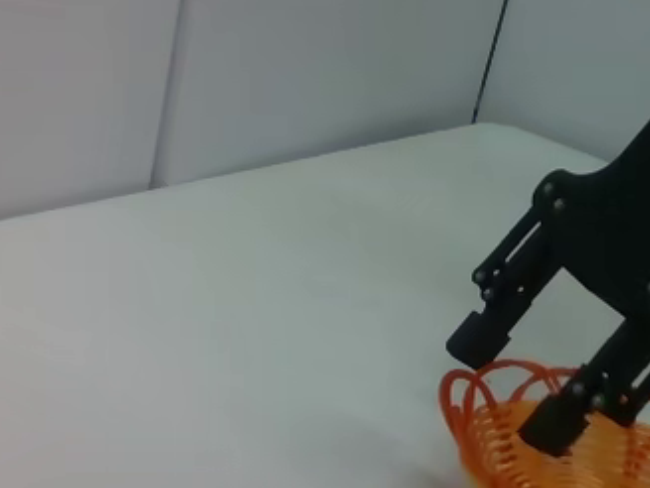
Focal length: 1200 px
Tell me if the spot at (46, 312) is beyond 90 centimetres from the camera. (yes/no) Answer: No
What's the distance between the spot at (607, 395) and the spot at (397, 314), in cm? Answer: 19.3 centimetres
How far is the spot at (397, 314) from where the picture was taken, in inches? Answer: 21.8 inches
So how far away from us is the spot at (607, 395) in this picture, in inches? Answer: 14.6 inches
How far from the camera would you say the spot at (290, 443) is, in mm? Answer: 429 millimetres
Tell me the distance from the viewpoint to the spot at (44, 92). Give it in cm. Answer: 54.9 centimetres
